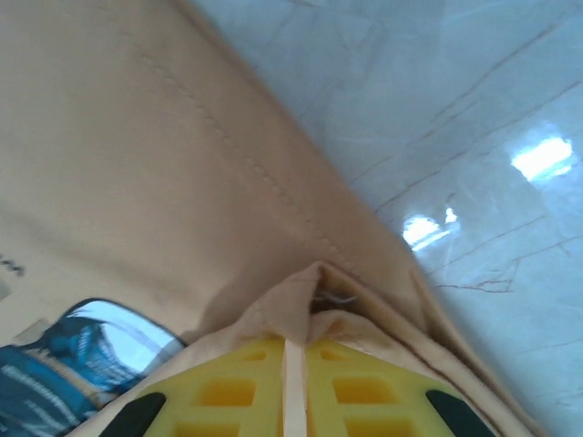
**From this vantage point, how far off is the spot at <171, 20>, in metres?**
0.070 m

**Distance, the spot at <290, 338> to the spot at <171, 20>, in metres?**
0.074 m

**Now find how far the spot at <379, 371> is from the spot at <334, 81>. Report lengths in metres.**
0.058 m

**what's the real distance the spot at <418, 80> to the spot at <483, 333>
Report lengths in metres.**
0.071 m

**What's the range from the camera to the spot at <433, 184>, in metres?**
0.078 m

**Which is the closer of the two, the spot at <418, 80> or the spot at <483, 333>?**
the spot at <418, 80>

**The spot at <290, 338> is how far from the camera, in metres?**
0.087 m

